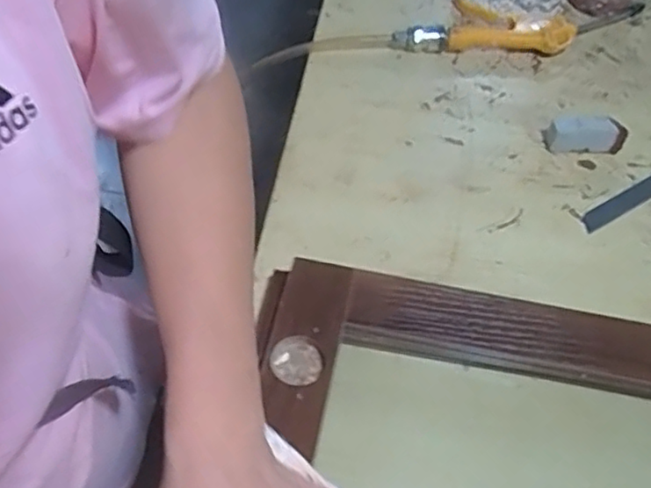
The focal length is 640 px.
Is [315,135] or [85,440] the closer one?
[85,440]

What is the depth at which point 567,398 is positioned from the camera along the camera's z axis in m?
0.43

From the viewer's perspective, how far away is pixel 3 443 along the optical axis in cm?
28.1

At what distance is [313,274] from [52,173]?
0.22 meters

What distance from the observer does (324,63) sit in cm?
62.8

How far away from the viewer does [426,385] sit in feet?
1.43

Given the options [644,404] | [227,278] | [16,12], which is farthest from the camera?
[644,404]

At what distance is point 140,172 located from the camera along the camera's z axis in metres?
0.36

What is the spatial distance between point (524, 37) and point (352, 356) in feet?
1.27

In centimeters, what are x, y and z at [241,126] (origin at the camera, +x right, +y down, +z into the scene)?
(-5.0, -6.9, 38.3)

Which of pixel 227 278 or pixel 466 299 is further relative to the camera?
pixel 466 299

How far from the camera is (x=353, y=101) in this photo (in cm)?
59.8

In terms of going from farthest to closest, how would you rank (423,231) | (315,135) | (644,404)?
(315,135) > (423,231) > (644,404)

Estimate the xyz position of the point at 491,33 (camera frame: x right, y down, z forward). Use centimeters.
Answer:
(16.3, -20.6, 65.0)

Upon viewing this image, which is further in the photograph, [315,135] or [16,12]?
[315,135]

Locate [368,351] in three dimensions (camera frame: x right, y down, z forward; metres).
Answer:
(0.030, 0.076, 0.447)

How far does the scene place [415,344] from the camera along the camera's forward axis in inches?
17.08

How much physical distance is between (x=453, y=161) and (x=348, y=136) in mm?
94

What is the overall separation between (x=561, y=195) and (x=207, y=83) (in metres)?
0.33

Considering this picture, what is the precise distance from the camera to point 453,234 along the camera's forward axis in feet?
1.68

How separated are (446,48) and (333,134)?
0.16 m

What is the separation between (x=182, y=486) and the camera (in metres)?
0.29

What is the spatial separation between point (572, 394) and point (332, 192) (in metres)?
0.24
